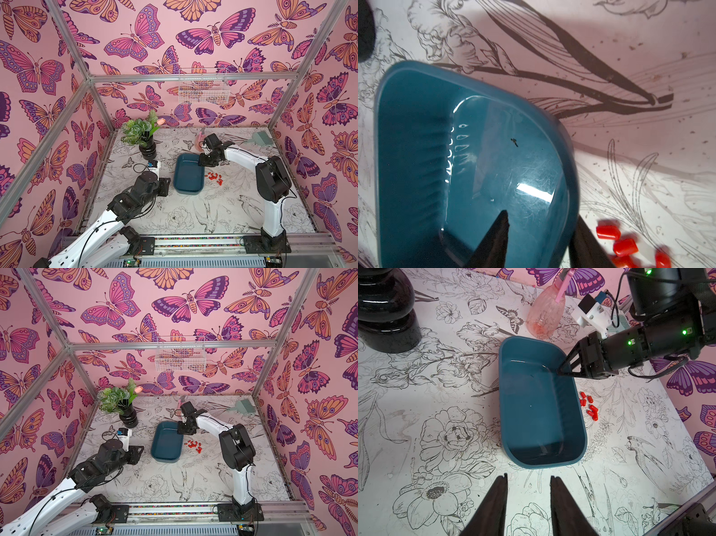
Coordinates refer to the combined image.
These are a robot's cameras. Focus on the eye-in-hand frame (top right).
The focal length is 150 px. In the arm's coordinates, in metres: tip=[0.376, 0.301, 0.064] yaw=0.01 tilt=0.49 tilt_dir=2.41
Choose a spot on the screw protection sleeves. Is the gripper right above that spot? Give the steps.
Screw protection sleeves: pixel (625, 247)
Where the gripper would land: (557, 185)
Error right in the picture ≈ 0.058 m
Error up in the picture ≈ -0.041 m
Picture right, in the arm's axes = (cos(yaw), sin(yaw)) = (cos(0.01), sin(0.01)) = (1.000, 0.010)
Picture up, in the arm's axes = (-sin(yaw), cos(yaw)) = (-0.010, 1.000)
Move = error right × picture right + error up × picture up = 0.058 × (1.000, 0.010) + (-0.041) × (-0.010, 1.000) = (0.058, -0.040) m
Target = tip + move = (0.376, 0.301) + (0.058, -0.040) = (0.434, 0.261) m
Length of the move = √(0.058² + (-0.040)²) = 0.070 m
Lined up (within 0.02 m)? 0.070 ≥ 0.02, so no
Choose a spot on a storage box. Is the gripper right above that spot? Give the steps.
Storage box: pixel (395, 145)
Where the gripper would land: (557, 185)
Error right in the picture ≈ -0.148 m
Error up in the picture ≈ 0.030 m
Picture right, in the arm's axes = (cos(yaw), sin(yaw)) = (cos(0.01), sin(0.01)) = (1.000, 0.010)
Picture up, in the arm's axes = (-sin(yaw), cos(yaw)) = (-0.010, 1.000)
Move = error right × picture right + error up × picture up = -0.148 × (1.000, 0.010) + 0.030 × (-0.010, 1.000) = (-0.148, 0.029) m
Target = tip + move = (0.376, 0.301) + (-0.148, 0.029) = (0.228, 0.330) m
Length of the move = √((-0.148)² + 0.029²) = 0.151 m
Lined up (within 0.02 m)? 0.151 ≥ 0.02, so no
